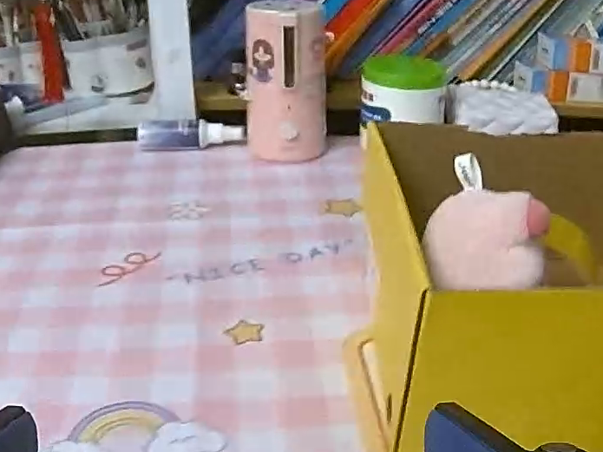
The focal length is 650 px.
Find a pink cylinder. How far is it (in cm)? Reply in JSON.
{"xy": [285, 42], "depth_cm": 61.1}
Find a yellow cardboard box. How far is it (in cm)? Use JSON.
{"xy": [536, 363], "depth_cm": 28.3}
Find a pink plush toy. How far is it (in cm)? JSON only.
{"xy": [483, 234], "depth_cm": 31.3}
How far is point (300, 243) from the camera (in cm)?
53.4
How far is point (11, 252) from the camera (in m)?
0.540
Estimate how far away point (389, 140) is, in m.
0.450
